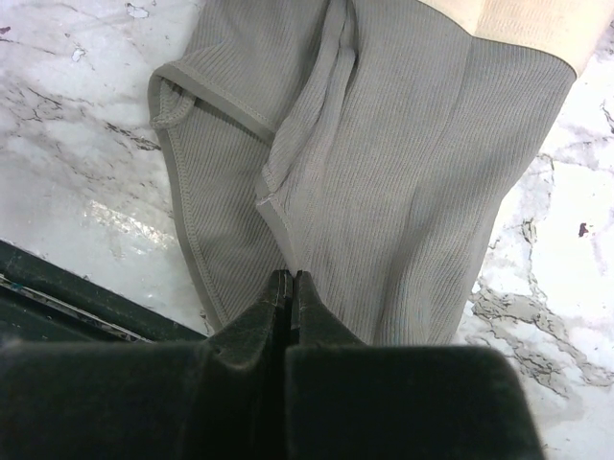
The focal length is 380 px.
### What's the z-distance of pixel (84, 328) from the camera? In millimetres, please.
174 millimetres

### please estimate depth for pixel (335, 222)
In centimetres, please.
17.3 centimetres

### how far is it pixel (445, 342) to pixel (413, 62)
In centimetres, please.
13.1 centimetres

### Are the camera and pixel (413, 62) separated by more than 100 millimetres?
Yes

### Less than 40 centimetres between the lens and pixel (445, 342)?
Yes

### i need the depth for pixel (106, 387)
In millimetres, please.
32 millimetres

